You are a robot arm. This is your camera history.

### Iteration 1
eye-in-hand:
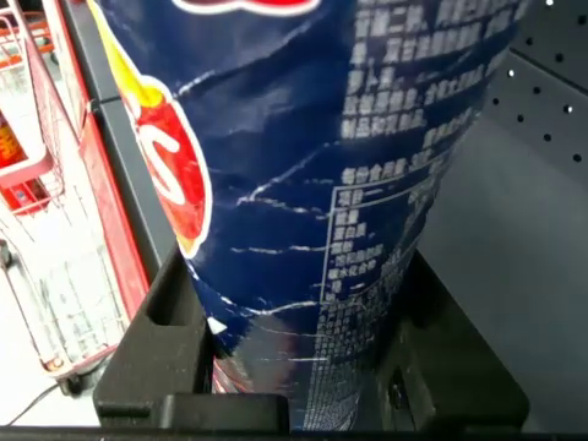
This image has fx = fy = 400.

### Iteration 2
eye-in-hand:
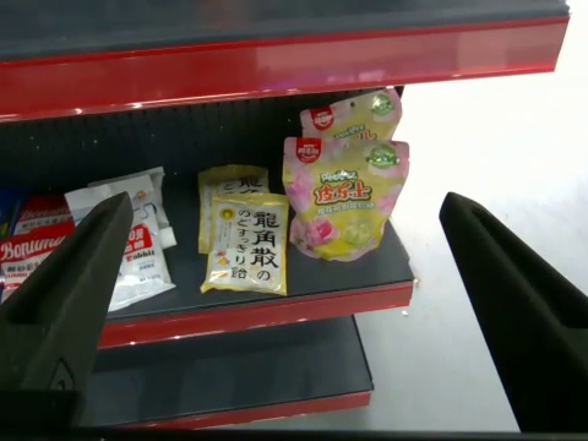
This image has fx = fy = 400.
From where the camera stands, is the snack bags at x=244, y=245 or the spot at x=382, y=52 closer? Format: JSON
{"estimate": "spot at x=382, y=52"}
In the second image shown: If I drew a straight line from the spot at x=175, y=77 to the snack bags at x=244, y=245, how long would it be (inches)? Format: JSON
{"estimate_in": 15.5}
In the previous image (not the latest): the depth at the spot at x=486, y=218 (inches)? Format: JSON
{"estimate_in": 10.5}
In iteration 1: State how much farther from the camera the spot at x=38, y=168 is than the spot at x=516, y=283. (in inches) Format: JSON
{"estimate_in": 12.6}
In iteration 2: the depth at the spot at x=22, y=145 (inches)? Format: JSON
{"estimate_in": 25.4}
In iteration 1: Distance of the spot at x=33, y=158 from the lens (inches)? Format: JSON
{"estimate_in": 21.7}
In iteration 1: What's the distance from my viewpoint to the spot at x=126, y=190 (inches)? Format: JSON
{"estimate_in": 10.8}
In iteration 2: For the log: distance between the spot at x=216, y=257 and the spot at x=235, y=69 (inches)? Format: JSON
{"estimate_in": 15.3}
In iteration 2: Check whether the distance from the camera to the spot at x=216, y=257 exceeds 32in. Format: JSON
{"estimate": false}
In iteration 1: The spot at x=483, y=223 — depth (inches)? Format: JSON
{"estimate_in": 10.4}
